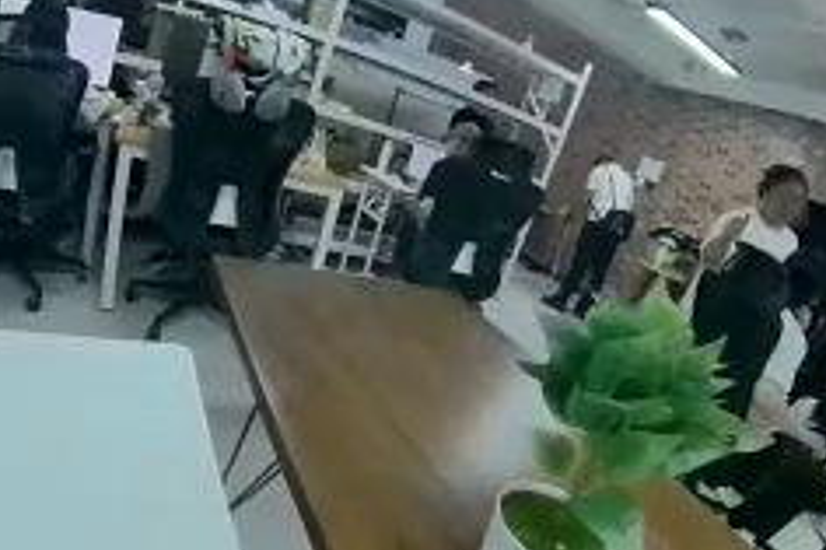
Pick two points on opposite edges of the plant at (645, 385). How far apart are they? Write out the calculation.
Actual span ≈ 14.7 cm
Edge pixels: (565, 486), (690, 330)
Apparent span = √((690 - 565)² + (486 - 330)²) = 200 px
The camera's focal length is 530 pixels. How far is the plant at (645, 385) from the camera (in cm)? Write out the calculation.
Distance = focal length × actual span / apparent span = 530 × 14.7 / 200 = 39.0 cm
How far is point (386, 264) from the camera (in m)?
3.237
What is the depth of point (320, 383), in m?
0.686
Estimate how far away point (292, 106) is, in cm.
172.3
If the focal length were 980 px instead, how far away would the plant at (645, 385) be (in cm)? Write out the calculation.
Distance = focal length × actual span / apparent span = 980 × 14.7 / 200 = 72.0 cm
